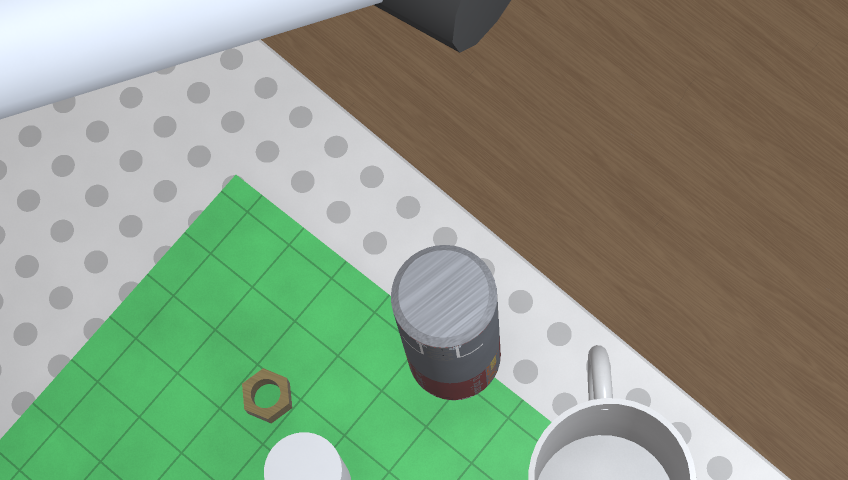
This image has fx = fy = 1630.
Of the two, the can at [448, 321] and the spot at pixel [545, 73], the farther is the spot at pixel [545, 73].
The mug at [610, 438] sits 35.9 inches from the camera.
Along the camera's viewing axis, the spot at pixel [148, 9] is 25.0 inches out.
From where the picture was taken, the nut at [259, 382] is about 36.6 inches away.
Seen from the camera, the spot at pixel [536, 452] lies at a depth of 32.6 inches.
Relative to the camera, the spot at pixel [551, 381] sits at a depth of 36.7 inches.
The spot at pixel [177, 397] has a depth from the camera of 37.0 inches.
